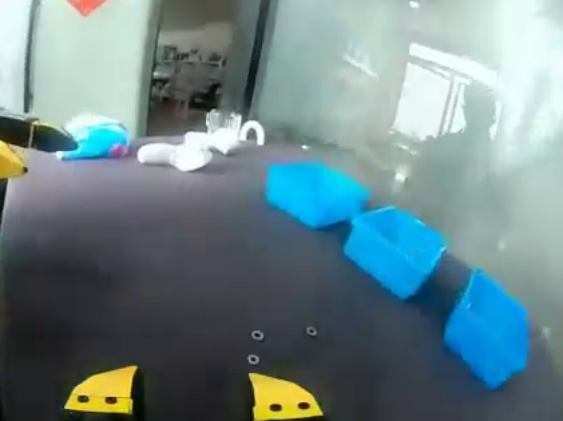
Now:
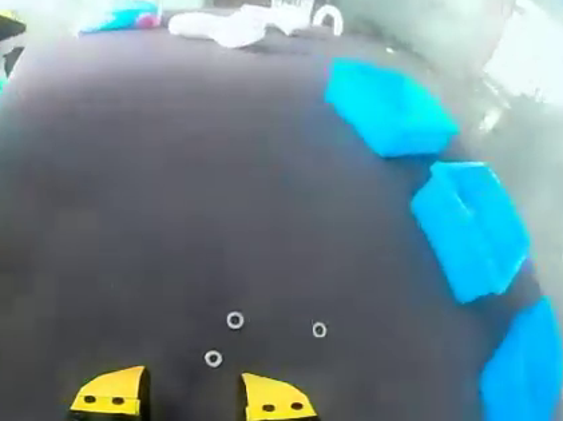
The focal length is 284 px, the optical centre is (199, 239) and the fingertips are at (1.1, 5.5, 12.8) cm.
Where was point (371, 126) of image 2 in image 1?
[300, 207]
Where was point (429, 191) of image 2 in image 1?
[354, 237]
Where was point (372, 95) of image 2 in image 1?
[299, 185]
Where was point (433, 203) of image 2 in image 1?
[359, 244]
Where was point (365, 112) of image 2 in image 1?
[294, 197]
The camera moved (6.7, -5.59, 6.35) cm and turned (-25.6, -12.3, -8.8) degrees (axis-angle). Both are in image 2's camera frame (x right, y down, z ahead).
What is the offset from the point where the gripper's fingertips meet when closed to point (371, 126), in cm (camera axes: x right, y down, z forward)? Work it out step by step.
Match in image 1: (300, 207)
Lens distortion: too large to triangulate
Depth by eye ≈ 23.4 cm
Right of the camera ≈ 17.5 cm
Down from the camera ≈ -11.6 cm
Offset = (right, down, depth) − fingertips = (17.5, -11.6, 23.4) − (1.1, 5.5, 12.8) = (16.4, -17.1, 10.6) cm
Is that point where the fingertips would close? no
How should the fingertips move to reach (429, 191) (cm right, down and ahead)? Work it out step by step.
Match in image 1: (354, 237)
Lens distortion: too large to triangulate
Depth by eye ≈ 18.2 cm
Right of the camera ≈ 19.8 cm
Down from the camera ≈ -4.1 cm
Offset = (right, down, depth) − fingertips = (19.8, -4.1, 18.2) − (1.1, 5.5, 12.8) = (18.7, -9.6, 5.4) cm
Is that point where the fingertips would close? no
